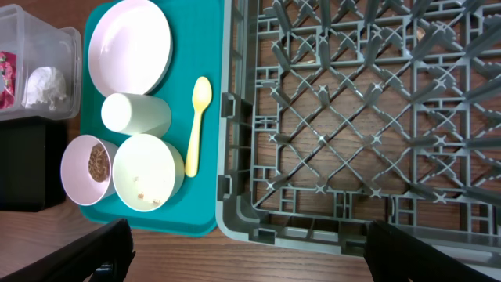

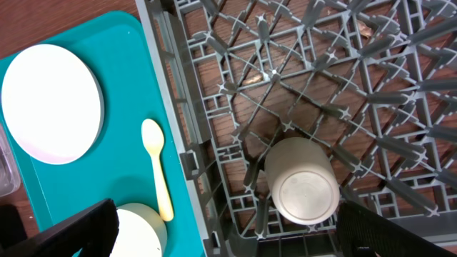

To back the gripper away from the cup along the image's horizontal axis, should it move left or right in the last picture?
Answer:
left
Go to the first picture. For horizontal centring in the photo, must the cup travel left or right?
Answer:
right
